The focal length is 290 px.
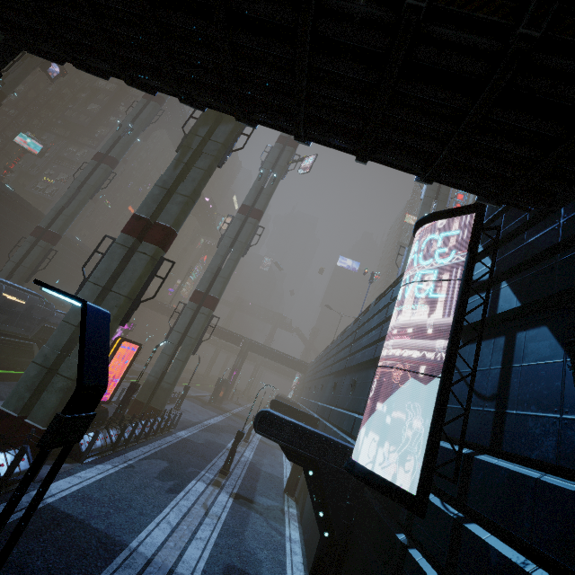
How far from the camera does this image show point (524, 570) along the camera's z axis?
3170 mm

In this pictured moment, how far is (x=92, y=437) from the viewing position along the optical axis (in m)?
12.0

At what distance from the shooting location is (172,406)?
29531mm

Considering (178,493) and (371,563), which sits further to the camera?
(178,493)

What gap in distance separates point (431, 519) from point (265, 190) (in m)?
26.0

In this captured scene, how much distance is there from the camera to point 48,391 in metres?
10.7

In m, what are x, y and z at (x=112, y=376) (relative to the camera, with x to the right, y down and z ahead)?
(-21.33, 10.91, 35.09)

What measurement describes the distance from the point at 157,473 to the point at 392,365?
39.7 ft

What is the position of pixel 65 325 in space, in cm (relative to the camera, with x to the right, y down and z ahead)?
(-897, 154, 1160)

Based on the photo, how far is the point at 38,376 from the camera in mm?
10875

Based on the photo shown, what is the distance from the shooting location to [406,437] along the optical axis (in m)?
6.92

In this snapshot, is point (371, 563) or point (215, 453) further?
point (215, 453)

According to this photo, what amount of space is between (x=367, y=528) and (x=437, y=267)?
301 inches

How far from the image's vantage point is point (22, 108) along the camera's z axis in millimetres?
52281

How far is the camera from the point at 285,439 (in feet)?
28.0

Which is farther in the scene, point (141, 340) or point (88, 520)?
point (141, 340)

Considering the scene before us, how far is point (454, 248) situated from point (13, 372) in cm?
3032

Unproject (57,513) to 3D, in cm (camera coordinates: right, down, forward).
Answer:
(-676, 666, 847)

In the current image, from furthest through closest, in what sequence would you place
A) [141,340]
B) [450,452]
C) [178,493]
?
[141,340] → [178,493] → [450,452]

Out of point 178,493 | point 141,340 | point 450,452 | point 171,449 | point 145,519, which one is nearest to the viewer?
point 450,452

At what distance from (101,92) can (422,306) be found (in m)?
72.3

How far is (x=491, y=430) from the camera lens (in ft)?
15.3

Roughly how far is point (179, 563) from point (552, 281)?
11838 mm
